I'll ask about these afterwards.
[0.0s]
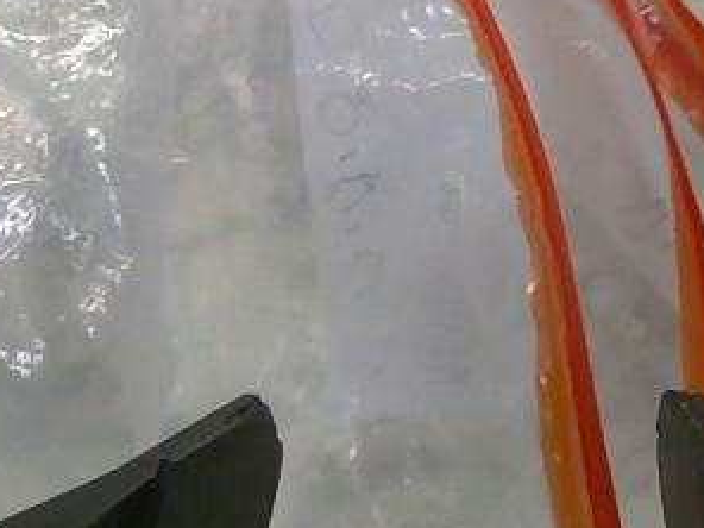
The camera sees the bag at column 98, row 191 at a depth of 235 mm.
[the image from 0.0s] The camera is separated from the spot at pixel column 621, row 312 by 228 mm.
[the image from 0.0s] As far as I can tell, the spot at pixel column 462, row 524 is 237 mm from the camera.
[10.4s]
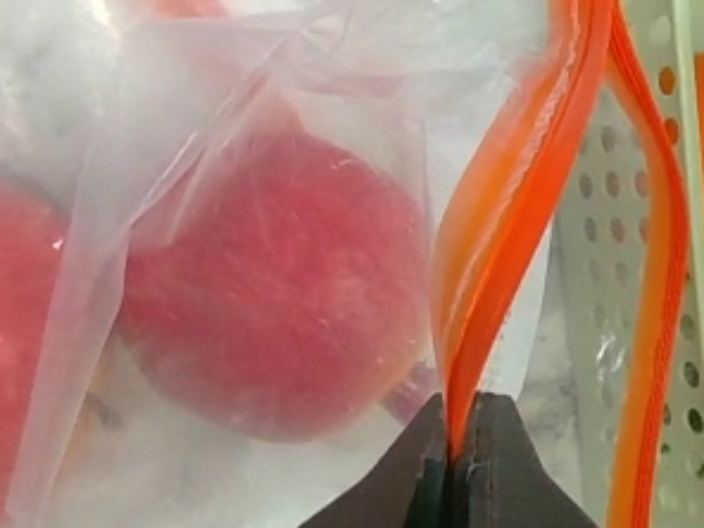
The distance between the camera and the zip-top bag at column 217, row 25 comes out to 274 mm.
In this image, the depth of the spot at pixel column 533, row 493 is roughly 97 mm.
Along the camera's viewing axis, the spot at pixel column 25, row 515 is 246 mm out.
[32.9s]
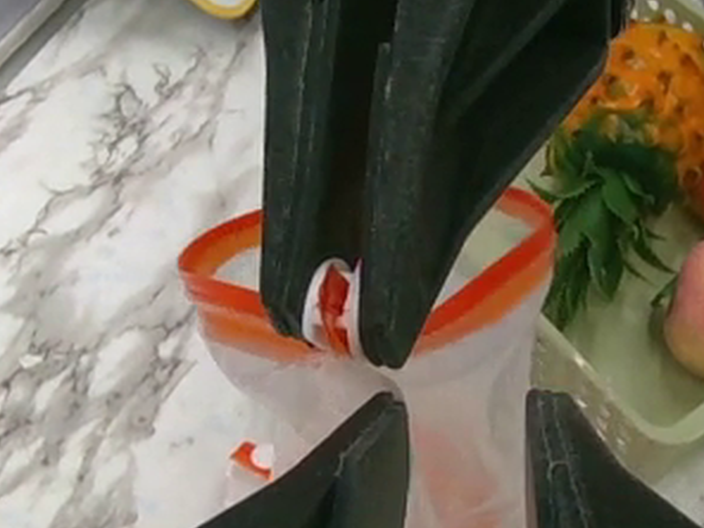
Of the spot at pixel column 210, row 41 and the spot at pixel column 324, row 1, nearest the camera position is the spot at pixel column 324, row 1.
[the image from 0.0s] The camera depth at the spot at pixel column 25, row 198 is 237 mm.
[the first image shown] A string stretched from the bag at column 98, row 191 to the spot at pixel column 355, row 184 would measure 61 mm.
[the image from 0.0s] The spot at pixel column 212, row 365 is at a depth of 238 mm.
